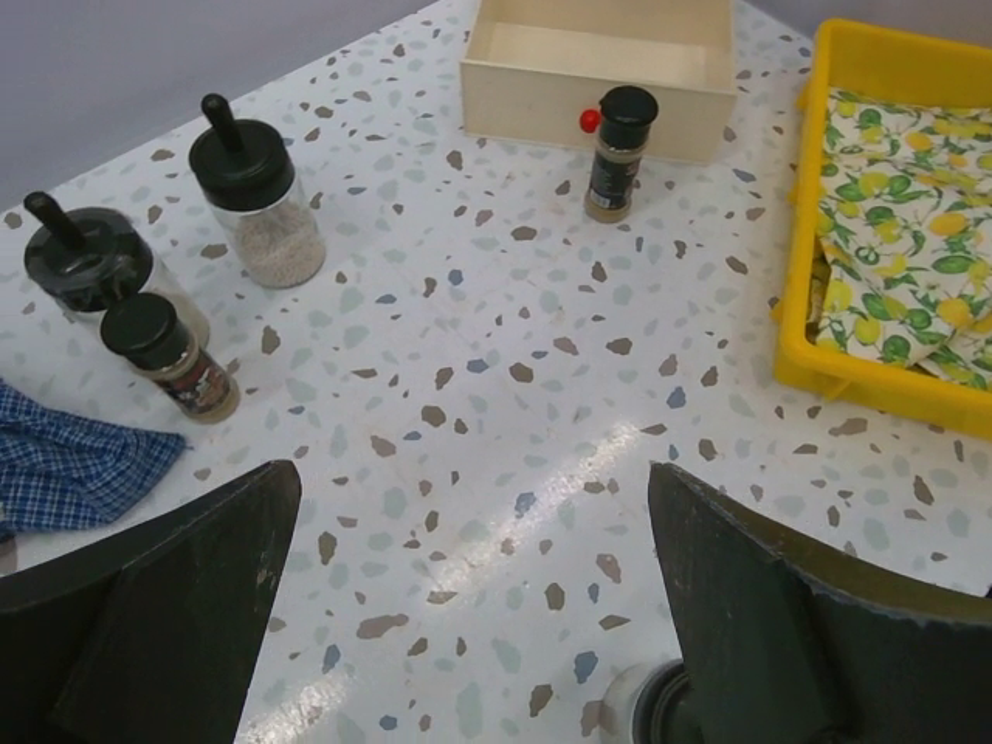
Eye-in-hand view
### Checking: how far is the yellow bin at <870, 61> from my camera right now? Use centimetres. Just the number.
55.3

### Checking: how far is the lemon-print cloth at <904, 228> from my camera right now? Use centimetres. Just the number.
46.1

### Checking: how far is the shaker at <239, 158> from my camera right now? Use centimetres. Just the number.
38.4

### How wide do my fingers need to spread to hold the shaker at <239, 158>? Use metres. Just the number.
0.060

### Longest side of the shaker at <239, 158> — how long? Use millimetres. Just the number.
149

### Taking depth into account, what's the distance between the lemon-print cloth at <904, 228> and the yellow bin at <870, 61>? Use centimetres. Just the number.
20.3

